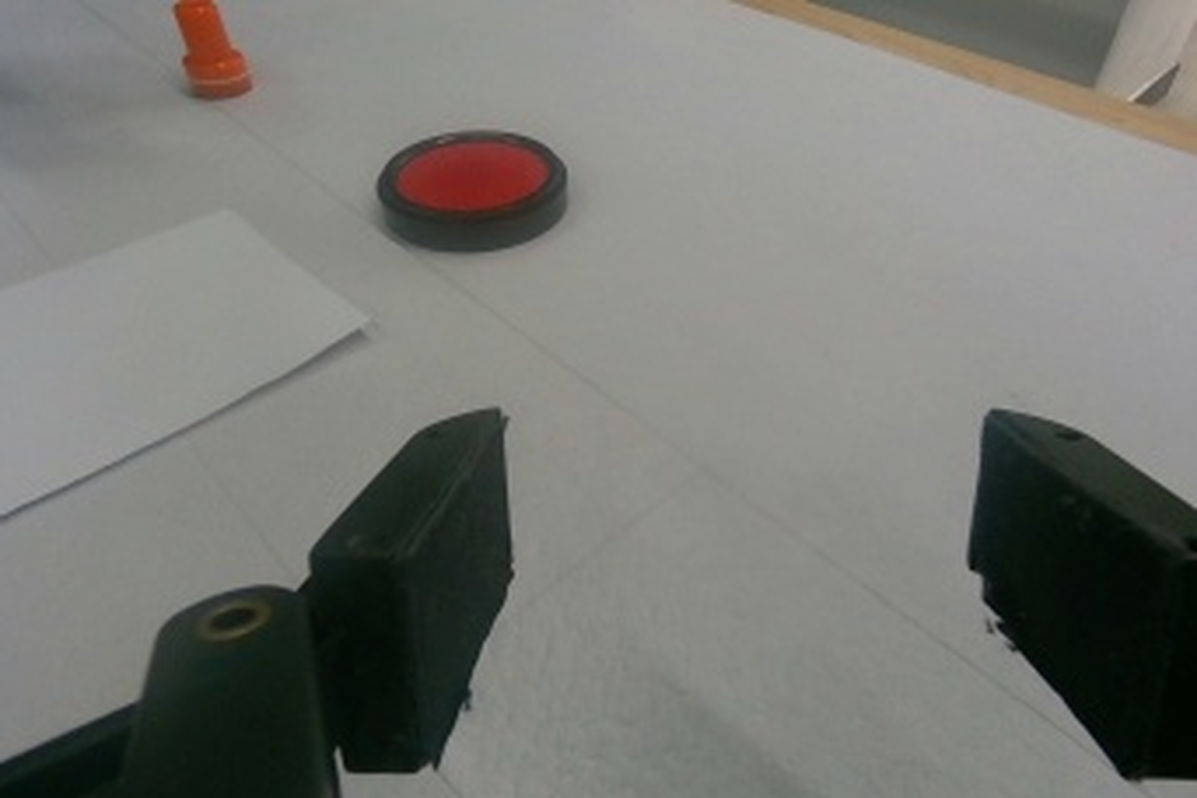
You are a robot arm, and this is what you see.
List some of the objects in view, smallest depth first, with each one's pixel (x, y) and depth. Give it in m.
1. red and black disc: [484, 190]; 0.272 m
2. orange plastic peg: [211, 64]; 0.340 m

